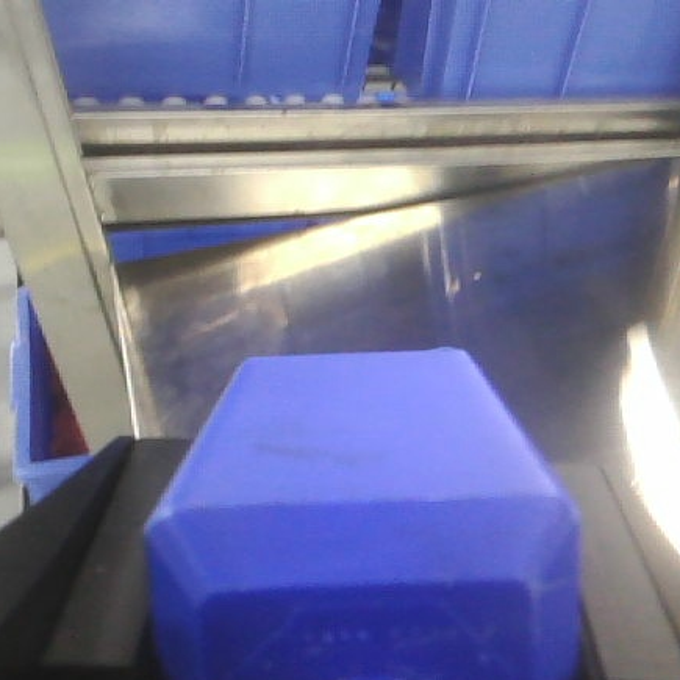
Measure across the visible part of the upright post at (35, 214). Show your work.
Real span ≈ 6.1 cm
Opposite edges: (4, 226), (91, 195)
Apparent span = sqrt((91 - 4)^2 + (226 - 195)^2) = 92 px
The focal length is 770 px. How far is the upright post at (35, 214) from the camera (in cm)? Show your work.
Distance = focal length * real span / apparent span = 770 * 6.1 / 92 = 51.1 cm
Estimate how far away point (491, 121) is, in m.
0.680
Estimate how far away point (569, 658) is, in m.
0.077
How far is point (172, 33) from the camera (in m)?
0.609
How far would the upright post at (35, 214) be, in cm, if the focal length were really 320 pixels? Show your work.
Distance = focal length * real span / apparent span = 320 * 6.1 / 92 = 21.2 cm
